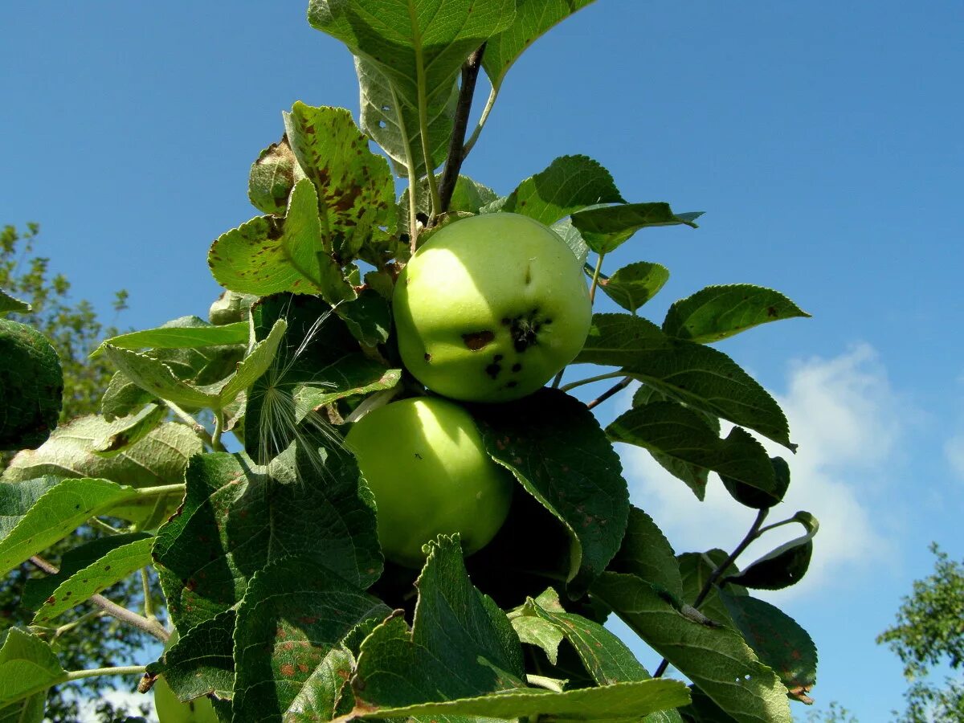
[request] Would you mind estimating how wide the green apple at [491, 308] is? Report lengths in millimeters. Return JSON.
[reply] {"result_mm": 65}
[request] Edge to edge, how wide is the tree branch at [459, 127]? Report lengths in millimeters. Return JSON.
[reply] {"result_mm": 6}
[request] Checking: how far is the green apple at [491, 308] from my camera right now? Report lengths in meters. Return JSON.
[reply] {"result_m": 0.374}
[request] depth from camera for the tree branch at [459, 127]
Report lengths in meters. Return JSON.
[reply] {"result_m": 0.429}
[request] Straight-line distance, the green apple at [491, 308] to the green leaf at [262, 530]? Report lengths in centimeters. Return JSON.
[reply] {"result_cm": 10.1}
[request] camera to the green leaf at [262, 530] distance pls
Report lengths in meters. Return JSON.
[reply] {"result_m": 0.370}
